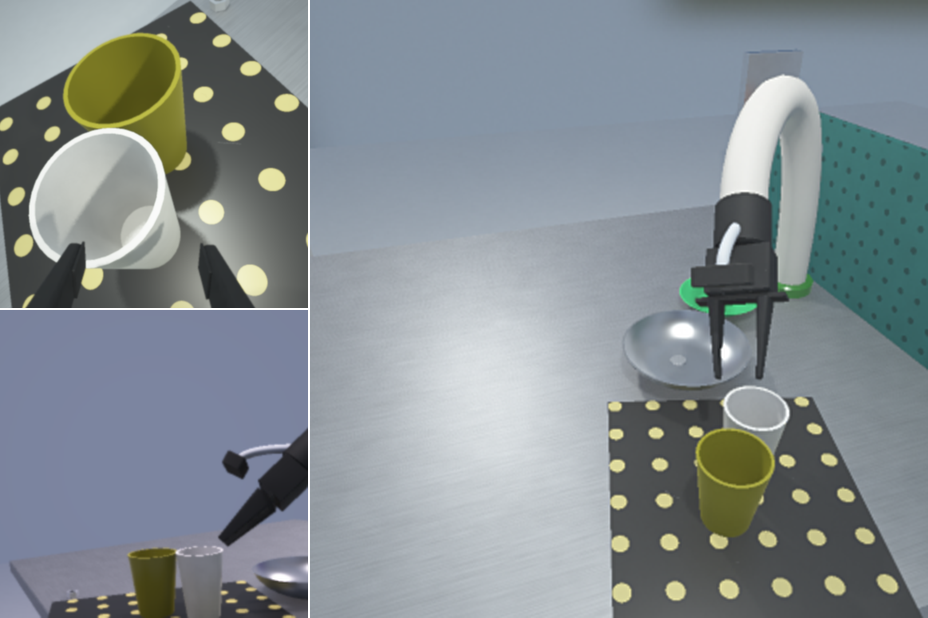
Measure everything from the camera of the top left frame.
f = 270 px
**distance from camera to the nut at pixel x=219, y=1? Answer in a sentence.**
The depth is 31.2 centimetres.

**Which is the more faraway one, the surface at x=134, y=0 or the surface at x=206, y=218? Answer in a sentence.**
The surface at x=134, y=0 is deeper.

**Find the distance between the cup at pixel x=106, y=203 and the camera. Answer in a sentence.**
I'd say 19.6 centimetres.

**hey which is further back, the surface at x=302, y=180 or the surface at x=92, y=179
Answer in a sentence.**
The surface at x=302, y=180 is more distant.

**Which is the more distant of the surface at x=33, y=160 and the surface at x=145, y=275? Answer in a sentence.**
That's the surface at x=33, y=160.

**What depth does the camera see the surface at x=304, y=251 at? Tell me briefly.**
Estimated at 18.3 centimetres.

